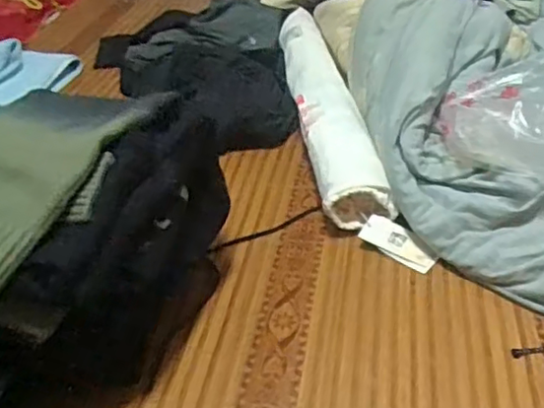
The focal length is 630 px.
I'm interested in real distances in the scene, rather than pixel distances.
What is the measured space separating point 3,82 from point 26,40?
0.268m

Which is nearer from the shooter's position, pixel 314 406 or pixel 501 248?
pixel 314 406

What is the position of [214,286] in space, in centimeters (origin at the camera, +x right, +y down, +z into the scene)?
(-7.1, 10.6, 83.9)

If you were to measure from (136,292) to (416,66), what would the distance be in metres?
0.561

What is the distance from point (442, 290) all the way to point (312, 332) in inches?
6.94

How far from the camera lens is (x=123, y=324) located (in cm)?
70.5

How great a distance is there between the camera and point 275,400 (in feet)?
2.258

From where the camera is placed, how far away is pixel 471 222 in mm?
799

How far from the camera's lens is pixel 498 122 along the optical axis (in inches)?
30.84

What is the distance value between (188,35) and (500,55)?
0.652m

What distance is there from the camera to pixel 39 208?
2.006 feet

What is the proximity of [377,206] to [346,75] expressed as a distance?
358 mm

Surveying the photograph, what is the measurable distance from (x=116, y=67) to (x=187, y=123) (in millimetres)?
708

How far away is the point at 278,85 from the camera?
3.800 ft

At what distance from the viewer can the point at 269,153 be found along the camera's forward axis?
42.90 inches

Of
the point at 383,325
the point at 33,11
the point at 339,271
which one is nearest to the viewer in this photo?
the point at 383,325

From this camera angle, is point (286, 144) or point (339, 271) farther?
point (286, 144)

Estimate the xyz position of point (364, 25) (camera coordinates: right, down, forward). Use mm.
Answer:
(170, -328, 1133)

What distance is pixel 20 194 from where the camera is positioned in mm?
622

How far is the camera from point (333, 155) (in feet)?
3.105

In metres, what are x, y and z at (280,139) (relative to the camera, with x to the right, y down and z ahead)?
(0.018, -0.115, 1.121)

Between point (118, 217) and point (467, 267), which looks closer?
point (118, 217)

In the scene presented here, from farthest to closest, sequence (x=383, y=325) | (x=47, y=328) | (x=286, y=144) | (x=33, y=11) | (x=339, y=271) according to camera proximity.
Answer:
(x=33, y=11)
(x=286, y=144)
(x=339, y=271)
(x=383, y=325)
(x=47, y=328)
